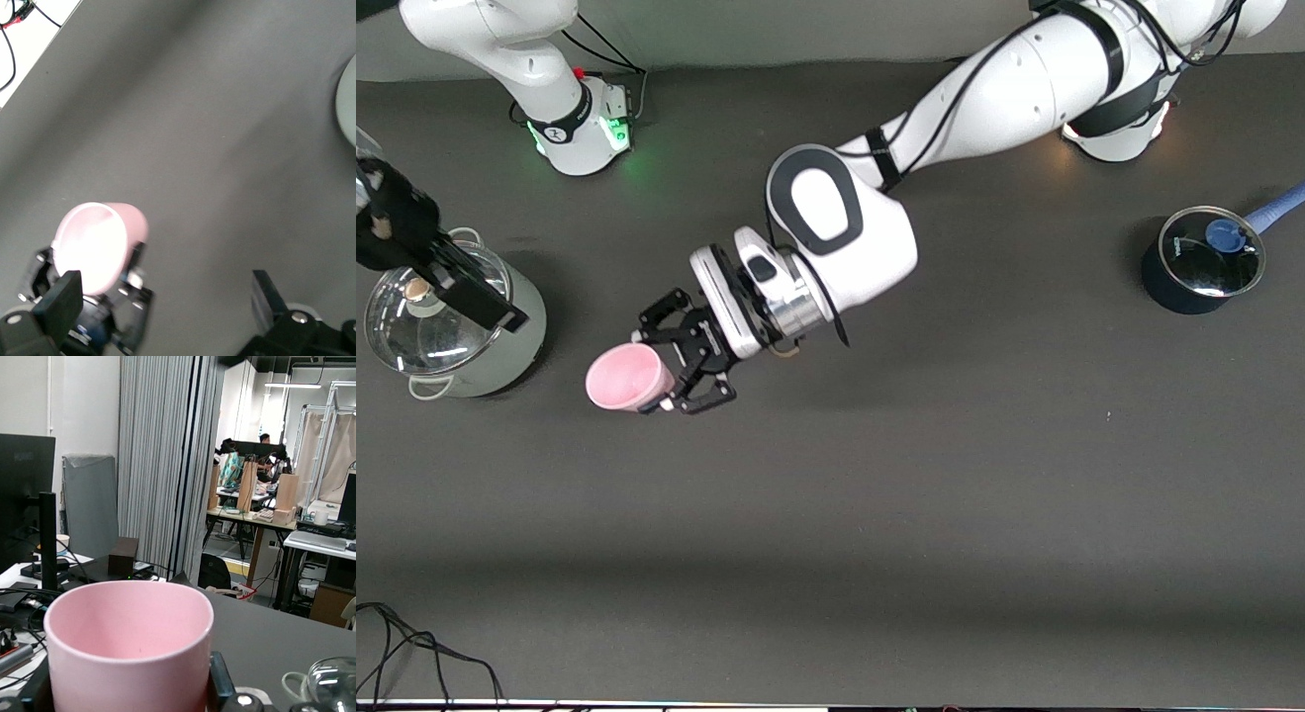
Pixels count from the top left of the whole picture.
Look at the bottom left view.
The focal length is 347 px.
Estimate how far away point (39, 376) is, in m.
2.04
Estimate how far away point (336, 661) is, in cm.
57.8
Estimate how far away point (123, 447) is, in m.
2.51
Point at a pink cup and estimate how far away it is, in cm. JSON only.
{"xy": [129, 679], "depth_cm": 10.0}
